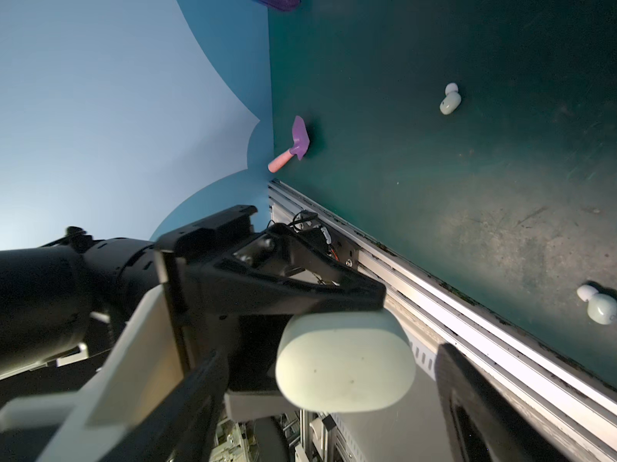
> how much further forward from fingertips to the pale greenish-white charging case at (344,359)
0.7 cm
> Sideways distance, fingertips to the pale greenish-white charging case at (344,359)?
Right by 0.4 cm
